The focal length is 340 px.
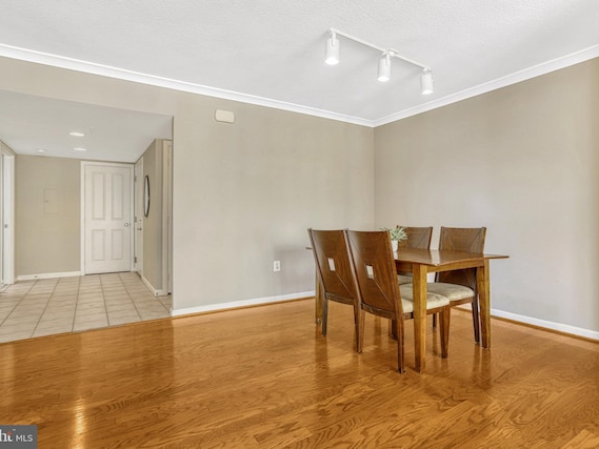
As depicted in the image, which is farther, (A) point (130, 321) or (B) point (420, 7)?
(A) point (130, 321)

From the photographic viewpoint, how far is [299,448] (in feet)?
4.53

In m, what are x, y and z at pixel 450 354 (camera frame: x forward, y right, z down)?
(2.34, 1.05, 0.91)

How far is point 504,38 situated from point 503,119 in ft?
3.08

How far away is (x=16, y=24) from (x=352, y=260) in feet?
9.05

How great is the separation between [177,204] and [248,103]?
1.34 m

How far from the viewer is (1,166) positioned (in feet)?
14.8

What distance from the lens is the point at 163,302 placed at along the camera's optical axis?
3.86 metres

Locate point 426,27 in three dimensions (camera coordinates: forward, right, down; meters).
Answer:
(2.31, 0.88, -1.35)

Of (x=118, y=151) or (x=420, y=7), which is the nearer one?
(x=420, y=7)

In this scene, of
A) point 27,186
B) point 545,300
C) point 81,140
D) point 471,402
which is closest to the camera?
point 471,402

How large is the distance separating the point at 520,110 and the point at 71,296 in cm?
535

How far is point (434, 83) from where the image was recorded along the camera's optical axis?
129 inches

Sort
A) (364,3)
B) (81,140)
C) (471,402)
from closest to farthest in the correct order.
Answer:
(471,402)
(364,3)
(81,140)

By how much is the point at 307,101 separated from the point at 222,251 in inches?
75.9

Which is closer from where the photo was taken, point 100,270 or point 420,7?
point 420,7

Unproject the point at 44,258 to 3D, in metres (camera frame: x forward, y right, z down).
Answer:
(5.53, -4.17, 0.55)

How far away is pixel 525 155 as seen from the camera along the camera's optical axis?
9.88ft

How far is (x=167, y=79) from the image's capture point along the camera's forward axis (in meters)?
3.15

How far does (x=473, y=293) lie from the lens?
7.90 feet

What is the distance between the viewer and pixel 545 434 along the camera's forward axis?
1.45m

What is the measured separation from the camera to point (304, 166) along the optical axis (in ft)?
13.3

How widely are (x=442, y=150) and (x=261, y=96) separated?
2082 millimetres
